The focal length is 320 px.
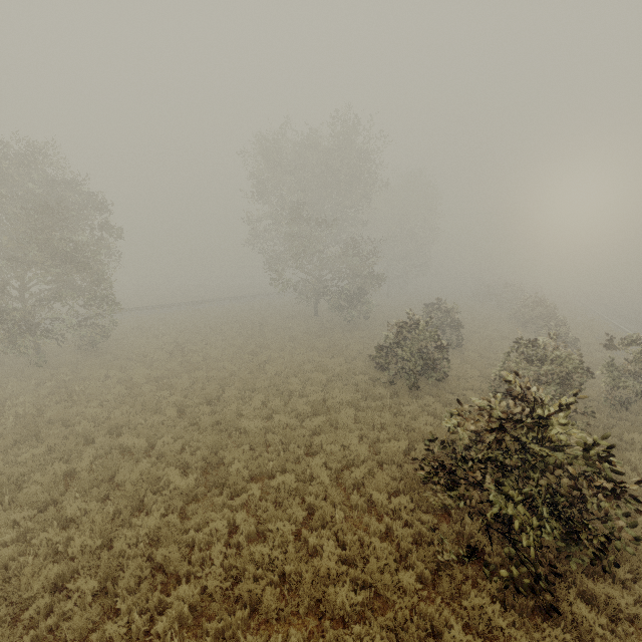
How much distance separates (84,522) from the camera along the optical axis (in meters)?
7.35

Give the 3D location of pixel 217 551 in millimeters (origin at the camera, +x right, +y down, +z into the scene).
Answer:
(-2100, 4656, 6492)

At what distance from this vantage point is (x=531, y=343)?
476 inches

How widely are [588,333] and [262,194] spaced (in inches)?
1107

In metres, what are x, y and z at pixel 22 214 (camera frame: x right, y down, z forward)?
(-14.57, -5.22, 15.67)

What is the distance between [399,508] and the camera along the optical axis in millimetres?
8070

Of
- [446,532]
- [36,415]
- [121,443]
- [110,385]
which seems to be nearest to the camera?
[446,532]

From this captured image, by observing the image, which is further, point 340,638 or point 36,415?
point 36,415

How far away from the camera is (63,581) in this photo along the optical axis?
628cm

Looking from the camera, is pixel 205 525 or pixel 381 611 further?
pixel 205 525

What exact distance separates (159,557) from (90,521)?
224cm

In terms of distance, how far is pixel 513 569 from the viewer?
5.73 metres

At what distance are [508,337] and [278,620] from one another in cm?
2376

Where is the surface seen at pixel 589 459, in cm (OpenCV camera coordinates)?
(477, 247, 571)

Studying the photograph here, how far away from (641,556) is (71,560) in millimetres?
11693

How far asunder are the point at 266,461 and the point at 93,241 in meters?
16.4

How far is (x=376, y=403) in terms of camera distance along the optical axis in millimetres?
12977

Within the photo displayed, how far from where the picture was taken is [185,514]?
7984mm

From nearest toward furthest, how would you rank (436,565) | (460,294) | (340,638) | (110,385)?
1. (340,638)
2. (436,565)
3. (110,385)
4. (460,294)

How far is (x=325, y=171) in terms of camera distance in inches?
1038

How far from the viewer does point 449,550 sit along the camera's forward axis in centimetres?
632

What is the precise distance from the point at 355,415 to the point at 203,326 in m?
19.6

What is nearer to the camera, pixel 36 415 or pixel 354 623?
pixel 354 623
